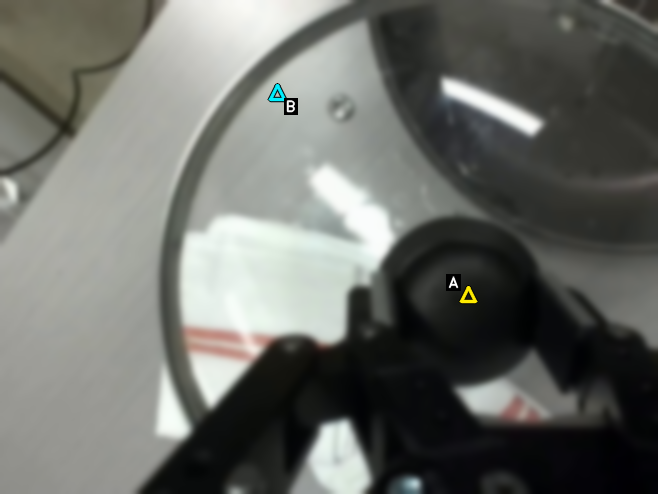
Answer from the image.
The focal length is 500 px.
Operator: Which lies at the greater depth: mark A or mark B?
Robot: mark B
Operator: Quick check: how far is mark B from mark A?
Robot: 9 inches
